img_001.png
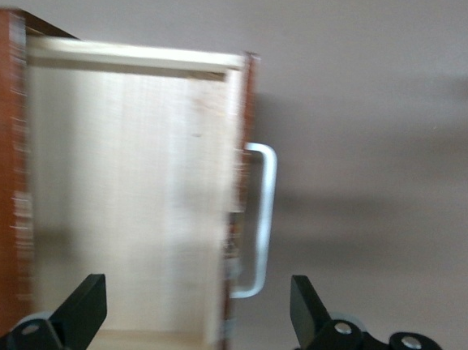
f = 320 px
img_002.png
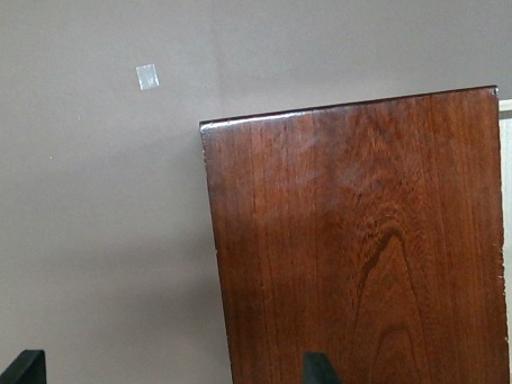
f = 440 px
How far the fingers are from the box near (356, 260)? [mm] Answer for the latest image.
Approximately 263 mm.
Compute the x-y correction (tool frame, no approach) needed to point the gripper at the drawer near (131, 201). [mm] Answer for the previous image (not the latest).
Adjust 87 mm left and 4 mm up.
